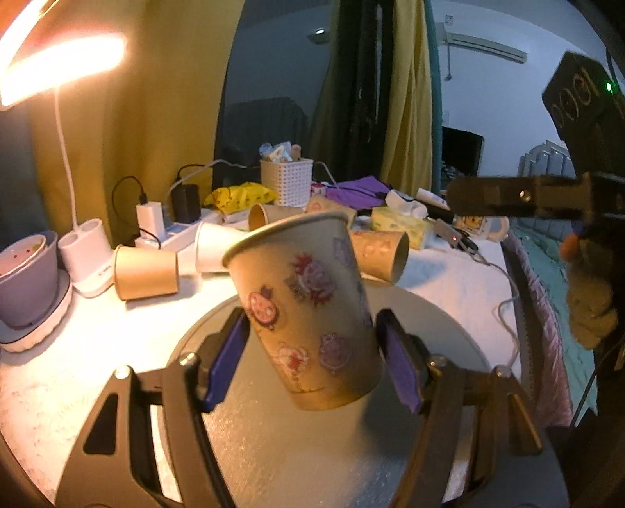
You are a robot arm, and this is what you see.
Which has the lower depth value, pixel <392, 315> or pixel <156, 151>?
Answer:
The nearer one is pixel <392, 315>.
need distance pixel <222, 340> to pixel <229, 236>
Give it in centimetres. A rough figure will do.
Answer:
About 22 centimetres apart.
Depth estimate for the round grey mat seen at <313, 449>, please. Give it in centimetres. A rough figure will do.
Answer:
Close to 12 centimetres.
